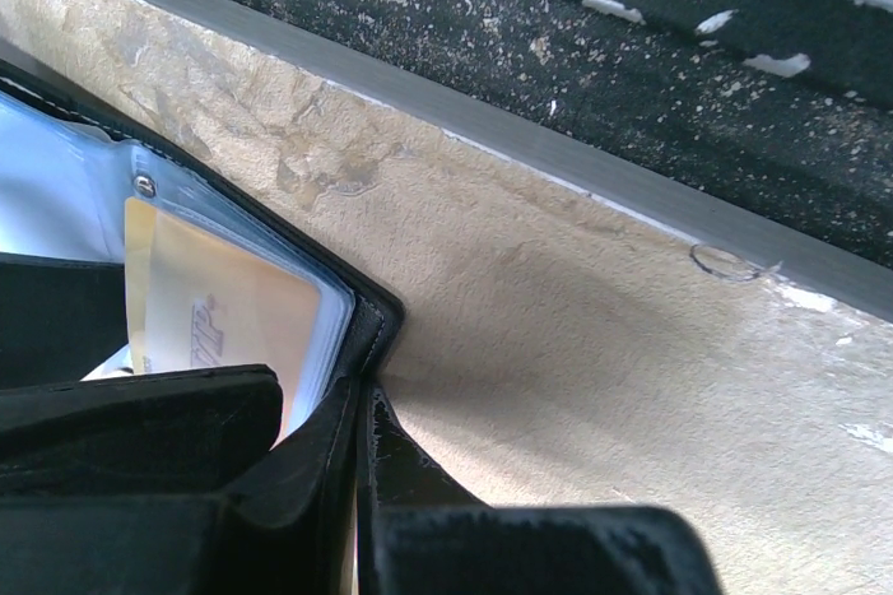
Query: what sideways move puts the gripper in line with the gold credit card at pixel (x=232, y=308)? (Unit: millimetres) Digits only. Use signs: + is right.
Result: -33
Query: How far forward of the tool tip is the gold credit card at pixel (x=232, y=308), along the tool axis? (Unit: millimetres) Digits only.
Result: 13
